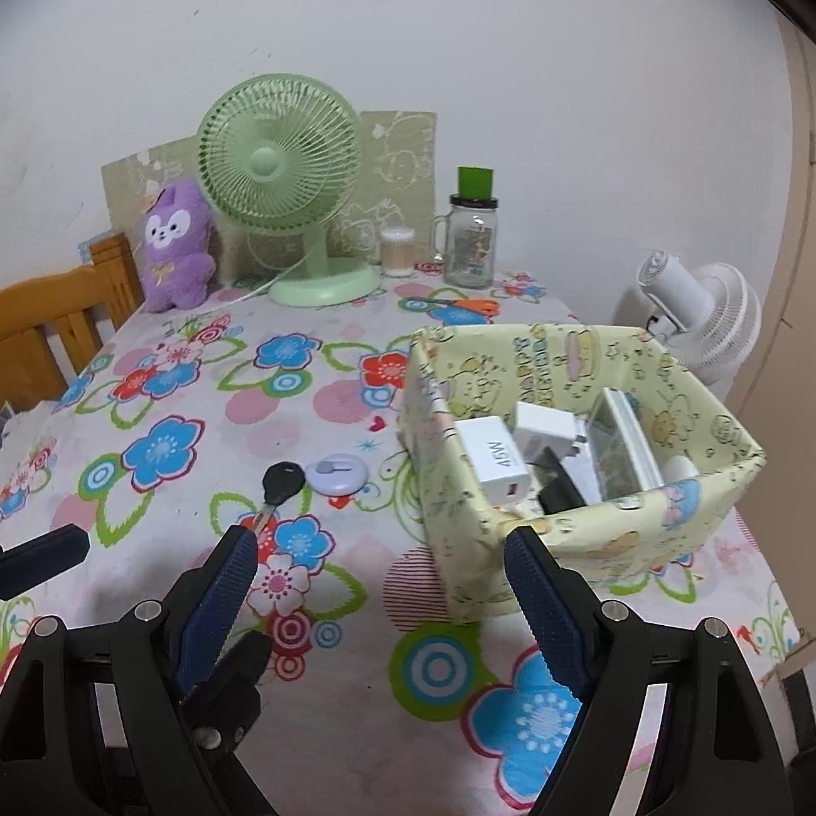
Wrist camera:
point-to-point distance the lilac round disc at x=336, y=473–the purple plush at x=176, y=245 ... 47.6cm
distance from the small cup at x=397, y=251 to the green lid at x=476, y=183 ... 17.0cm
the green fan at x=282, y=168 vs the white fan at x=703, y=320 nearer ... The green fan
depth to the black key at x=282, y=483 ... 27.1cm
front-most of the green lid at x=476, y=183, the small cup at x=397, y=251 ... The green lid
